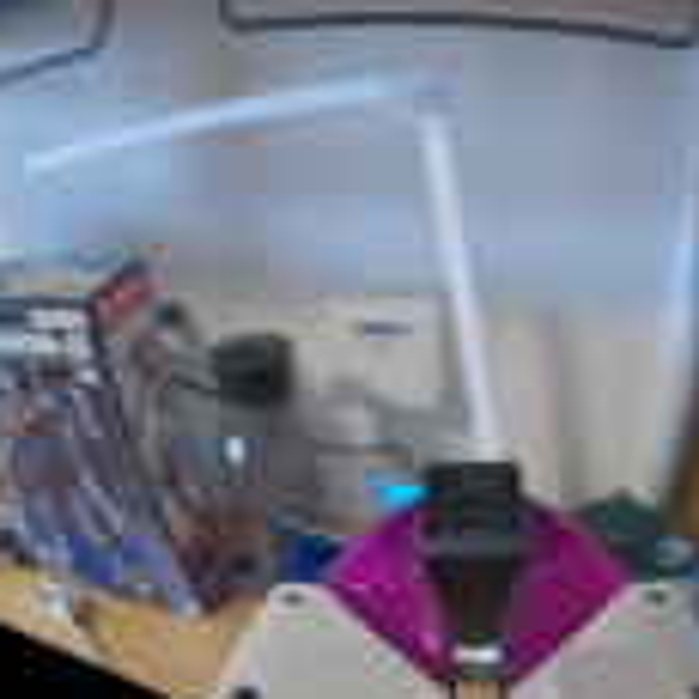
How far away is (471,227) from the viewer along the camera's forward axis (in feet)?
1.387

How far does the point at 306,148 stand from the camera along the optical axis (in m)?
0.412

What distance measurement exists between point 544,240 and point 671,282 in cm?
13.5

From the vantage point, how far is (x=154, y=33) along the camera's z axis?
0.384 m

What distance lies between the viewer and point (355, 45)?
374mm

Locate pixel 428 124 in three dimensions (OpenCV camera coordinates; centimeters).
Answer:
(3.9, -11.8, 26.1)

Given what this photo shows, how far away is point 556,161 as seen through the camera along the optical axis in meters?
0.392

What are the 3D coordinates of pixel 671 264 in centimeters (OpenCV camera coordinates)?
(28.9, -7.3, 41.4)

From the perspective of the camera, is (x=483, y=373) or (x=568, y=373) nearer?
(x=483, y=373)

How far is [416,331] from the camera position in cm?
40.7

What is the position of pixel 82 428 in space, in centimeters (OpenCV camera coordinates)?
(-18.6, 5.7, 32.7)

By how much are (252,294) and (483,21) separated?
0.984 ft

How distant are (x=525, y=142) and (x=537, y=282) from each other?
12.1cm

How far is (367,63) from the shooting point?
37.9cm

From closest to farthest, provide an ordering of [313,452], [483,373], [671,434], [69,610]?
[483,373] < [313,452] < [69,610] < [671,434]

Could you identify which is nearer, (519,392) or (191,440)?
(519,392)

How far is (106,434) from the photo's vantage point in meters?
0.326

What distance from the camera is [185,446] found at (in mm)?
414

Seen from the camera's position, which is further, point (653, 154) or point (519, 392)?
point (519, 392)

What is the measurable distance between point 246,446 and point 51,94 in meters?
0.386

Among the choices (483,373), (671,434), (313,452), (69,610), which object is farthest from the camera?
(671,434)

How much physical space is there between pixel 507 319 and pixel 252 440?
24.6 cm

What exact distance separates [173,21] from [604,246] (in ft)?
1.414
